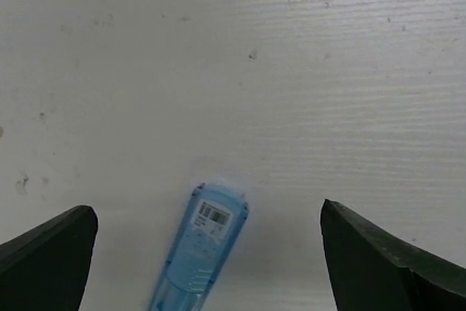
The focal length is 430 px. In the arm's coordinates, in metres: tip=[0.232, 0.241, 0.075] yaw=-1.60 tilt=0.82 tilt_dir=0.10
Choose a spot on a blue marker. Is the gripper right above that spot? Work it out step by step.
Blue marker: pixel (216, 211)
Where the gripper would land: (224, 195)
Error right in the image ≈ -0.003 m
Error up in the image ≈ -0.007 m
Image right, in the arm's axes = (cos(yaw), sin(yaw)) = (cos(-1.60), sin(-1.60)) = (-0.029, -1.000)
Image up, in the arm's axes = (-sin(yaw), cos(yaw)) = (1.000, -0.029)
Move = error right × image right + error up × image up = -0.003 × (-0.029, -1.000) + (-0.007) × (1.000, -0.029) = (-0.007, 0.003) m
New position = tip + move = (0.232, 0.241) + (-0.007, 0.003) = (0.225, 0.244) m
Length of the move = √((-0.007)² + 0.003²) = 0.008 m
Lined up (within 0.02 m)? 0.008 < 0.02, so yes
